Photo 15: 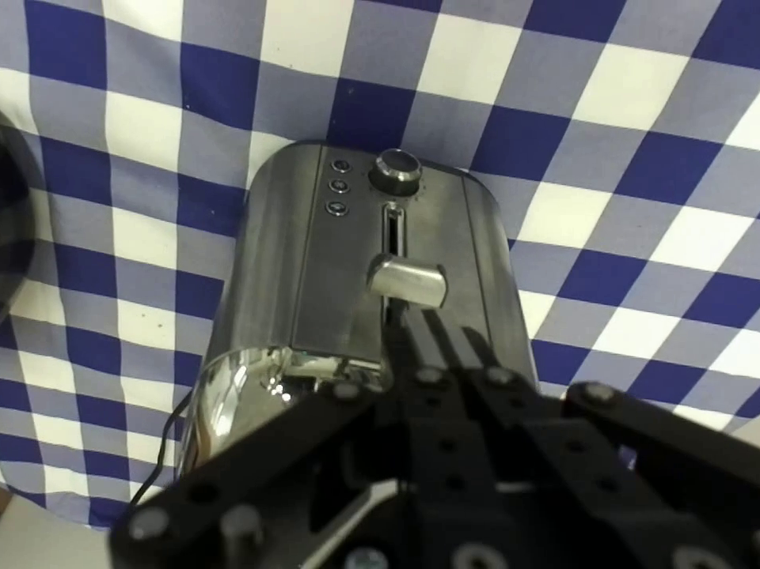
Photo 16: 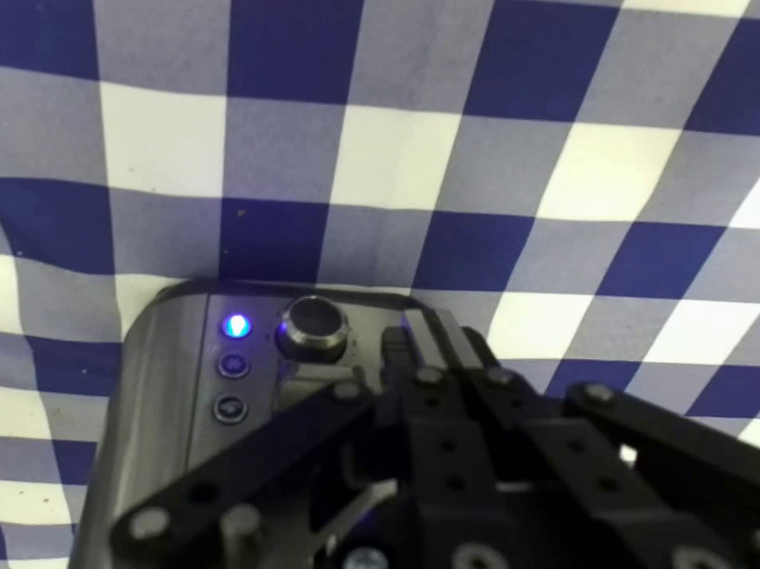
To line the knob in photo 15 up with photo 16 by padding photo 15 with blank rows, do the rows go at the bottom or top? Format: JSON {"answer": "top"}
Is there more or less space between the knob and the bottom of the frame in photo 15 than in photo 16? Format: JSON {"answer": "more"}
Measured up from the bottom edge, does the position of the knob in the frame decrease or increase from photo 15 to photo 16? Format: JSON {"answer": "decrease"}
